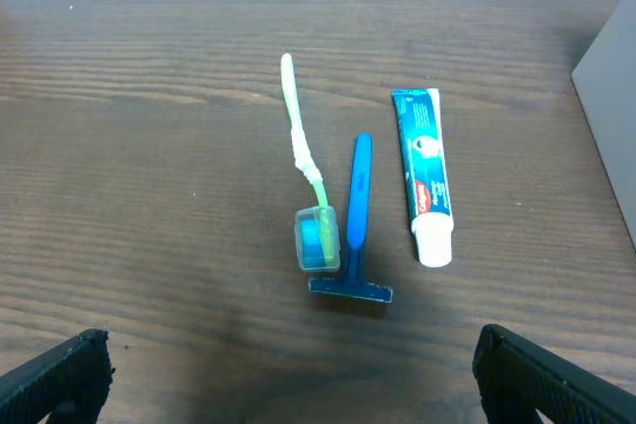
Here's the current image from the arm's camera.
[request] Pulling the toothpaste tube to centre it in the picture: is the leading edge its left or right side?
[reply] Left.
[request] As the camera sees it, are both 'the gripper isn't left of the toothpaste tube' and 'the toothpaste tube isn't right of the gripper' true?
[reply] No.
